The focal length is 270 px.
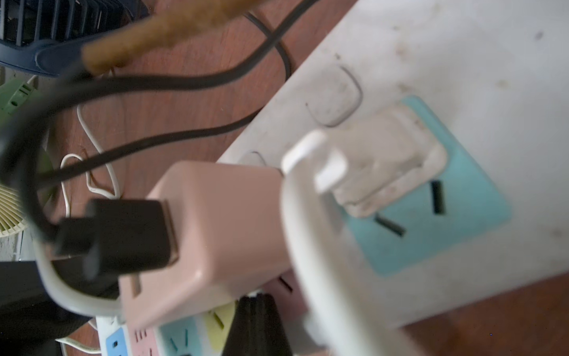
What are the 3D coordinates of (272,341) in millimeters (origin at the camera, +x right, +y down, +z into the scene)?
(-4, 41, 74)

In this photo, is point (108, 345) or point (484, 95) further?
point (108, 345)

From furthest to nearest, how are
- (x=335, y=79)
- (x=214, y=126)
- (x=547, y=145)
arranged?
(x=214, y=126) > (x=335, y=79) > (x=547, y=145)

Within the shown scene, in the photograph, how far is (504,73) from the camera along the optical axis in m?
0.066

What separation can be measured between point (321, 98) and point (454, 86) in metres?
0.039

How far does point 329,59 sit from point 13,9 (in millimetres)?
252

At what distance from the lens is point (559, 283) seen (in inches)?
2.99

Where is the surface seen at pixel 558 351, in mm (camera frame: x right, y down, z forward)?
(71, 42, 79)

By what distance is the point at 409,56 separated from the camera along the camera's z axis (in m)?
0.077

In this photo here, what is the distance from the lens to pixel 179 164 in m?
0.068

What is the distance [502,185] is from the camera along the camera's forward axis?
0.068 meters

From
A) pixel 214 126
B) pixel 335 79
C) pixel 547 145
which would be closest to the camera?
pixel 547 145

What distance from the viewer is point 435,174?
0.237 ft

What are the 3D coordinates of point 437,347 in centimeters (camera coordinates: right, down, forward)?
(5.0, 5.2, 9.6)

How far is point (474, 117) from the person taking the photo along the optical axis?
0.069 m

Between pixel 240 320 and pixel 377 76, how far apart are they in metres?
0.080

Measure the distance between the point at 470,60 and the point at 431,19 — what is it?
15 millimetres

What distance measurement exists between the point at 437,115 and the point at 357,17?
3.9 cm

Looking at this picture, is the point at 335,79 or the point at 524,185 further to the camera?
the point at 335,79

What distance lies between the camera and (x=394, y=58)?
0.260 feet

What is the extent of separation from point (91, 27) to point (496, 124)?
28.1 cm

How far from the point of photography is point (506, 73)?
66 millimetres

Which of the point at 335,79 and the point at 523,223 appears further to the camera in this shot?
the point at 335,79
